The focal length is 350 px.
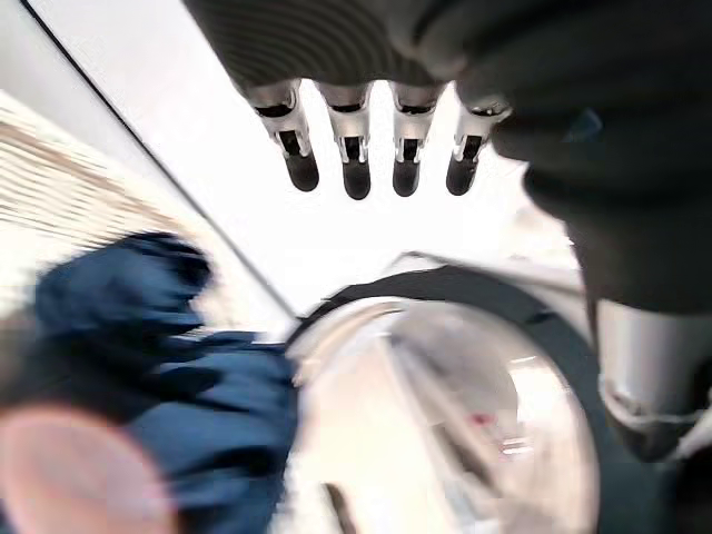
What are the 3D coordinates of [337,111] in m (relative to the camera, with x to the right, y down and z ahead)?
(-0.009, -0.063, 0.125)

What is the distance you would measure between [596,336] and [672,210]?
0.128 feet

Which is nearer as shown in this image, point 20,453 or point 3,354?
point 20,453

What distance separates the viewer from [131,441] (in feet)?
0.496

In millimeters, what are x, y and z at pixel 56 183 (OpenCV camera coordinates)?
(-220, -75, 249)

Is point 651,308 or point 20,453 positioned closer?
point 651,308

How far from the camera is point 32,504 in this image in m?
0.116

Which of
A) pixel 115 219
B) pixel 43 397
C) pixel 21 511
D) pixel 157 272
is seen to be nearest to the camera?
pixel 21 511

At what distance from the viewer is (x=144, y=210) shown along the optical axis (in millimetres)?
302

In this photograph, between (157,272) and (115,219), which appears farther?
(115,219)

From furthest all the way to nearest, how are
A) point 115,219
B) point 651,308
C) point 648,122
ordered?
point 115,219, point 651,308, point 648,122

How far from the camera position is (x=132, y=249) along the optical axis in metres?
0.214

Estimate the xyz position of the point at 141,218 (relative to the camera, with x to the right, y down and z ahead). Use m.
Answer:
(-0.194, -0.060, 0.305)

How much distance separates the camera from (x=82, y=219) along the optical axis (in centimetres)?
27.4

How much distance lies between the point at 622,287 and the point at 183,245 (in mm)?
262

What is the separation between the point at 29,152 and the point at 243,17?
0.262 meters

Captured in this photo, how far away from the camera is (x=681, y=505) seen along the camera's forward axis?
0.147 m

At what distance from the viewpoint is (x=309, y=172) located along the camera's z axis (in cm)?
15.6

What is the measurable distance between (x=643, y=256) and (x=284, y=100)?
9.9cm

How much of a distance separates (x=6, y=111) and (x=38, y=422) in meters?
0.199

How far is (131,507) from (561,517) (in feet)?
0.693

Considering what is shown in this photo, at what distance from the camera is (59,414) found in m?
0.146

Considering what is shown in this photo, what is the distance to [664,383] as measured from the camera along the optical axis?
0.080 meters
